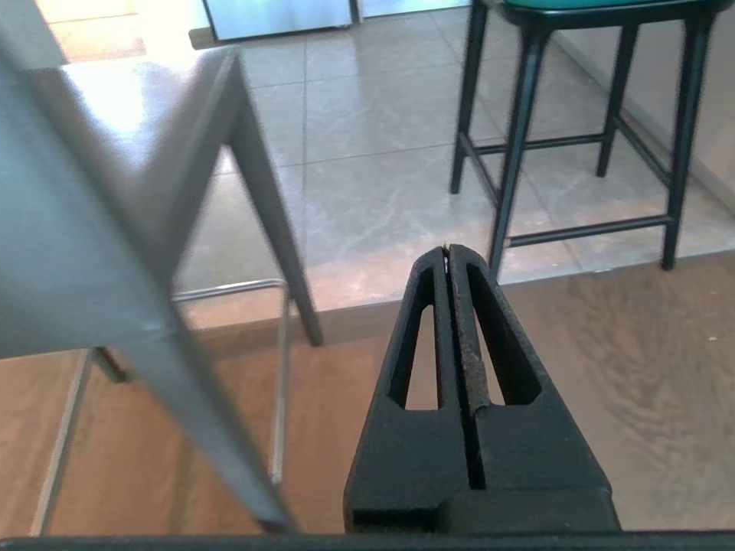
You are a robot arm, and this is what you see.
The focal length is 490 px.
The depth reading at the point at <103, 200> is one foot.
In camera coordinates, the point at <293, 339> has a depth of three feet.
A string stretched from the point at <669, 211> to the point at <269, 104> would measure five feet.
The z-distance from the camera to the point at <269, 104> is six feet.
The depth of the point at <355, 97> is six feet.
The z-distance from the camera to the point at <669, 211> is three feet.
